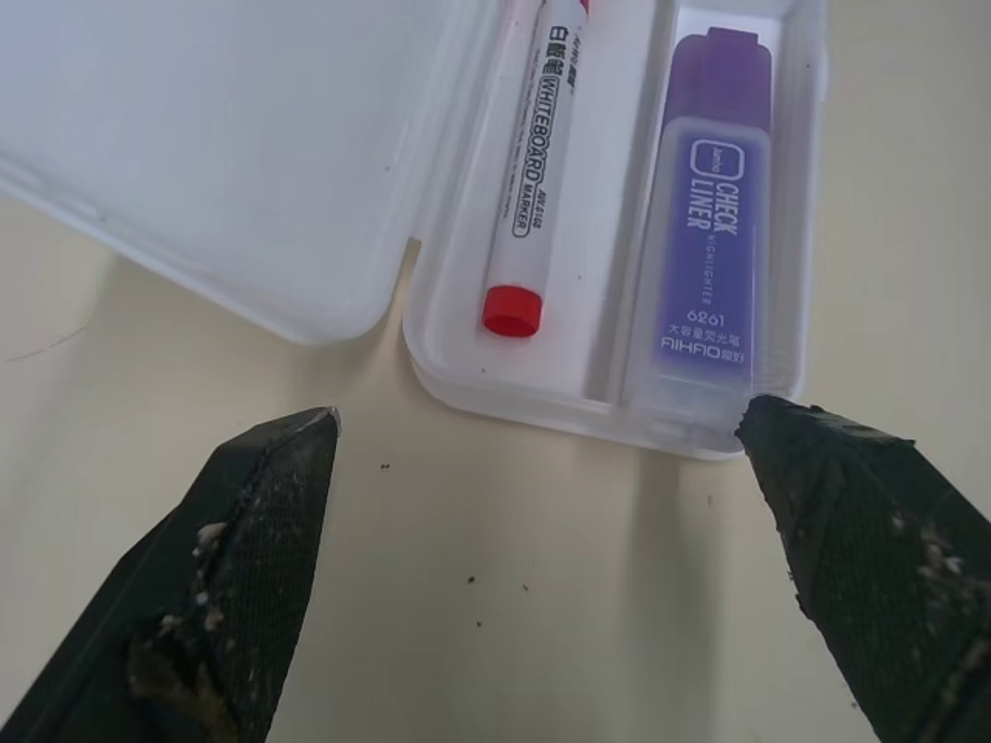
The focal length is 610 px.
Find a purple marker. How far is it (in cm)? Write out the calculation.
Position in the image: (697, 352)
Edge pixels: (649, 217), (769, 234)
Apparent span = √((769 − 649)² + (234 − 217)²) = 121 px
Actual span ≈ 2.6 cm
Distance = focal length × actual span ÷ apparent span = 610 × 2.6 ÷ 121 = 13.1 cm
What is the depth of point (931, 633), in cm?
6.1
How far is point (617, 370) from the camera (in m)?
0.136
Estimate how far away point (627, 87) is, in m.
0.162
